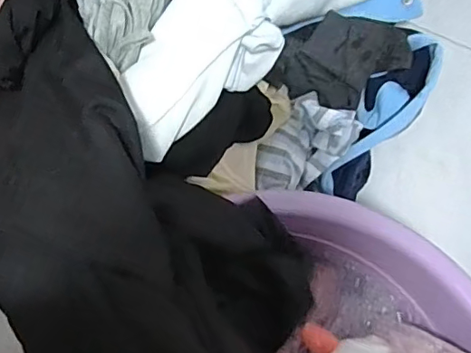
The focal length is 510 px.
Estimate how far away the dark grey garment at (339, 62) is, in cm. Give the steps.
Endpoints: (273, 65), (410, 64)
Actual span ≈ 15.2 cm
Span in pixels = sqrt((410 - 273)^2 + (65 - 64)^2) = 137 px
Distance = focal length * actual span / span in pixels = 510 * 15.2 / 137 = 56.6 cm
